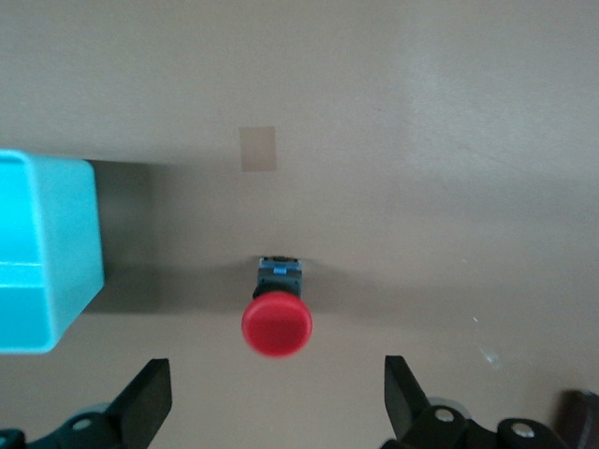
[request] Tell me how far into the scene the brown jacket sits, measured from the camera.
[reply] The camera can't see the brown jacket from here.
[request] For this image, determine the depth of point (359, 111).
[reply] From the lens, point (359, 111) is about 24.2 centimetres away.
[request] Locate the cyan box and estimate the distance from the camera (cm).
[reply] (42, 253), 18.4 centimetres
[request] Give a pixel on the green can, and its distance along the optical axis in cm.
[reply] I don't see any green can in this image.
